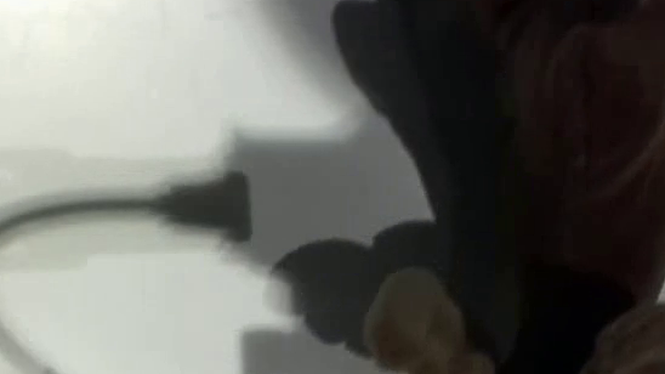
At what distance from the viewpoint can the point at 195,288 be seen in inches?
12.30

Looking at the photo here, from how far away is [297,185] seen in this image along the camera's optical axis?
1.021 feet

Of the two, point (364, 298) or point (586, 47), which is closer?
point (586, 47)

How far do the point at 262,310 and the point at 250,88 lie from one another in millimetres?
78

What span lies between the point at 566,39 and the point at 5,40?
0.564ft

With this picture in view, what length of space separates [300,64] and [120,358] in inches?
4.72

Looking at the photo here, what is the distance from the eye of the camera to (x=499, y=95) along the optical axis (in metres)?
0.315

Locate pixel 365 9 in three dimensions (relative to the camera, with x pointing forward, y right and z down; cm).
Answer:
(30.4, 1.1, -5.8)

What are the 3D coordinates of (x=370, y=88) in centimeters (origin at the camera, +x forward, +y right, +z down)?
(30.9, 1.3, -3.3)

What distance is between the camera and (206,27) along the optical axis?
298 millimetres

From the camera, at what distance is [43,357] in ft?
1.012

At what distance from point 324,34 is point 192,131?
5.5cm

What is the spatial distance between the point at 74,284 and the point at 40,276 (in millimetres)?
11

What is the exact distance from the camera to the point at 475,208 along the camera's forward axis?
32.1cm

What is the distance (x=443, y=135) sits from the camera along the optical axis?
315 mm

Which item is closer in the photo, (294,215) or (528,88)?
(528,88)

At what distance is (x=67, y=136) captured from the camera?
0.976ft

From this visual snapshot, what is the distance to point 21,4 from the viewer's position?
28.9 cm

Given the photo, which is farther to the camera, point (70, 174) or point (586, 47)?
point (70, 174)

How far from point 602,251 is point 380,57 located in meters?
0.099

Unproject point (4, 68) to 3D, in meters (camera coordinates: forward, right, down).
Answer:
(0.291, -0.103, -0.037)
